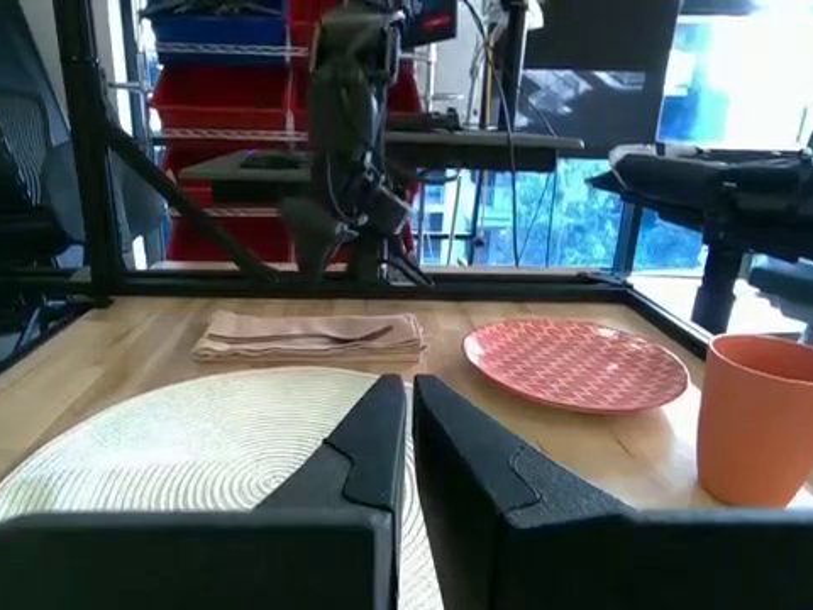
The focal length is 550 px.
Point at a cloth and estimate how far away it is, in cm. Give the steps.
Location: (244, 338)
Opposite edges: (202, 336), (422, 338)
Size in pixels = √((422 − 202)² + (338 − 336)²) = 220 px
Physical size ≈ 24.0 cm
Depth = focal length × physical size / size in pixels = 550 × 24.0 / 220 = 60.0 cm
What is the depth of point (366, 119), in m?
0.480
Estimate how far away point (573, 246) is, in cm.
350.6
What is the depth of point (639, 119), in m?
3.335
